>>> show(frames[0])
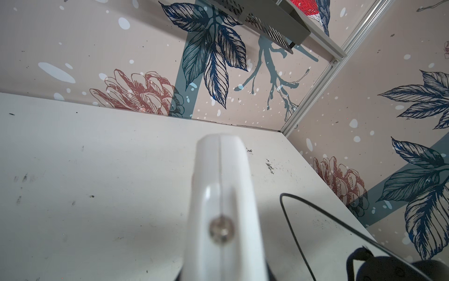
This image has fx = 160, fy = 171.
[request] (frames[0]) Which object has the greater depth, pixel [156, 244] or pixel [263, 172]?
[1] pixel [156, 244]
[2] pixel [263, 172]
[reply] 2
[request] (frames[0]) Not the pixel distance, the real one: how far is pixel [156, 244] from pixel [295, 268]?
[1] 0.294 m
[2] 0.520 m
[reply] 1
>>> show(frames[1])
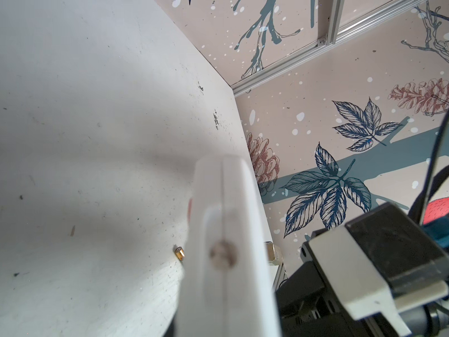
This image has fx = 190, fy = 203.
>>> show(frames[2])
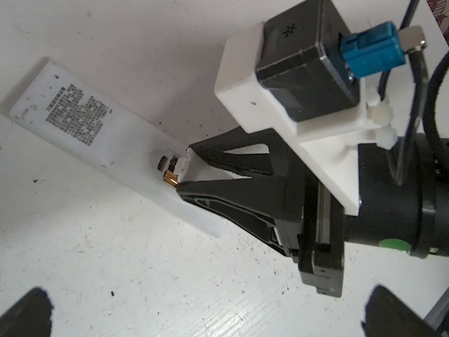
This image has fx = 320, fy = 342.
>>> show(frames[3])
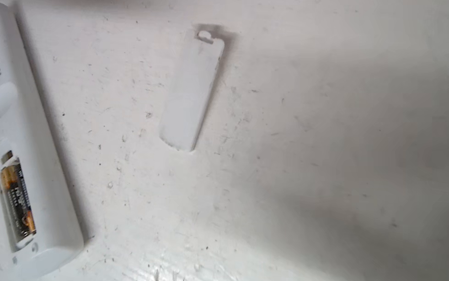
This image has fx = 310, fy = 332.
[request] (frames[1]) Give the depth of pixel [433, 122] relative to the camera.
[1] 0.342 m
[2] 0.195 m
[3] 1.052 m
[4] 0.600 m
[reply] 4
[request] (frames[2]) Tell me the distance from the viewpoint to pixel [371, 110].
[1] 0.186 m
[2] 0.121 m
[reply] 2
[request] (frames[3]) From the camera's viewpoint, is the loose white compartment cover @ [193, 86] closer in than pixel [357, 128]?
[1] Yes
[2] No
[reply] 2
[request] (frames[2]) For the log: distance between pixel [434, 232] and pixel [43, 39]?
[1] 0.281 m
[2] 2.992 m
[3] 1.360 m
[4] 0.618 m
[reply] 1
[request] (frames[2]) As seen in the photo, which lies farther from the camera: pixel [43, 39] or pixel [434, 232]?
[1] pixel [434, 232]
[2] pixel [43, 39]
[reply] 2
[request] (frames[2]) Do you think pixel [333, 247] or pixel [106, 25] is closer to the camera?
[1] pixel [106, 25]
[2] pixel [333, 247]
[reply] 2
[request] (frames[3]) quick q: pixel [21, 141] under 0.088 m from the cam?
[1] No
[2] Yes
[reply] 1
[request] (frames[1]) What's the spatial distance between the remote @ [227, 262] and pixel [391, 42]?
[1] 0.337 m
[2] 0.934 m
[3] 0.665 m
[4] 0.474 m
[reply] 2
